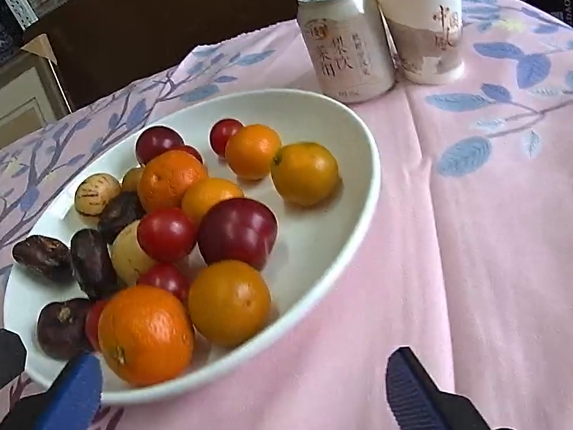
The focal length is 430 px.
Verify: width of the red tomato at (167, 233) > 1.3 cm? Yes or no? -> Yes.
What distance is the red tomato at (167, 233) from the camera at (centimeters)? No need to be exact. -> 21 cm.
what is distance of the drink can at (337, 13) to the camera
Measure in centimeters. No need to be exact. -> 27 cm.
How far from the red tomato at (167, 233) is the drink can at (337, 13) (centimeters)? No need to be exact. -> 20 cm.
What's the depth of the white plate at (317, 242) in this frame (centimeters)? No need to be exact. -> 22 cm.
